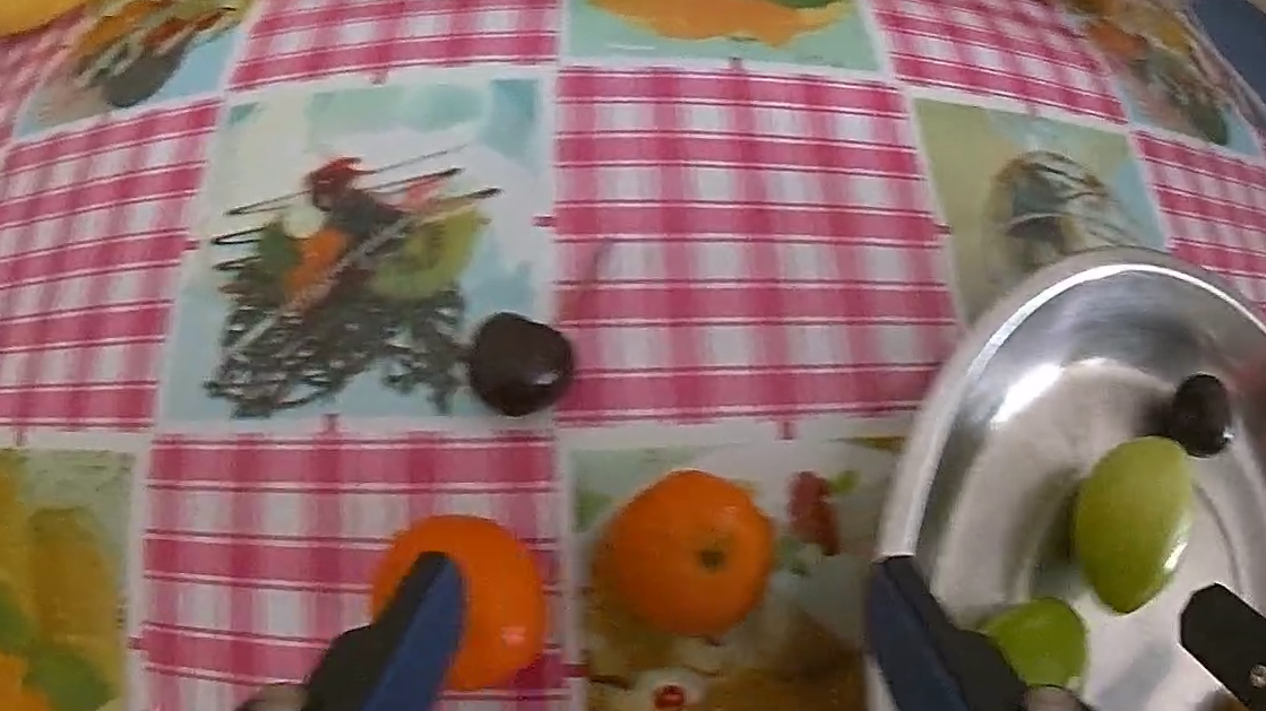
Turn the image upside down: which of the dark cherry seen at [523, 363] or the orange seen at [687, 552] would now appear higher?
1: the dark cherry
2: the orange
2
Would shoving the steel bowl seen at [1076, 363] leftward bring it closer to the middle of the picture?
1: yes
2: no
1
